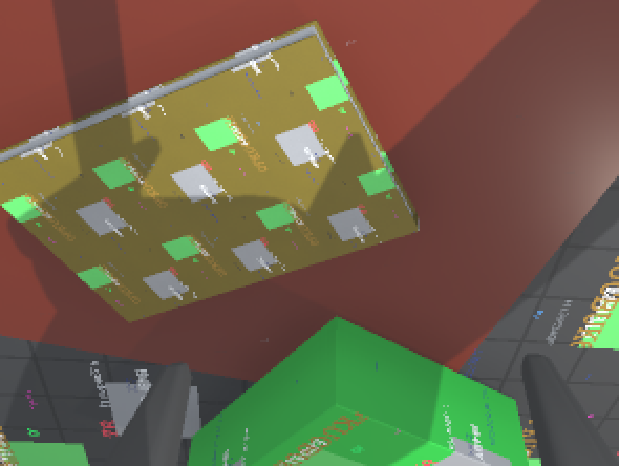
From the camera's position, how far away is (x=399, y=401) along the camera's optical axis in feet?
1.340

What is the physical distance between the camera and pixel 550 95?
304 millimetres

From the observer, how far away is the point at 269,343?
0.442 metres

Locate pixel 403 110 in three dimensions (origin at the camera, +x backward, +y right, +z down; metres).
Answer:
(-0.313, 0.044, -0.057)

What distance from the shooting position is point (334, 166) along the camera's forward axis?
32.2cm

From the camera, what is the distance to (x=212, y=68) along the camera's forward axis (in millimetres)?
299

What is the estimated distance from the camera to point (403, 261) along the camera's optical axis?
15.15 inches

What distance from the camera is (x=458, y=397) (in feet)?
1.458

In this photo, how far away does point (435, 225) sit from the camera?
1.196 ft
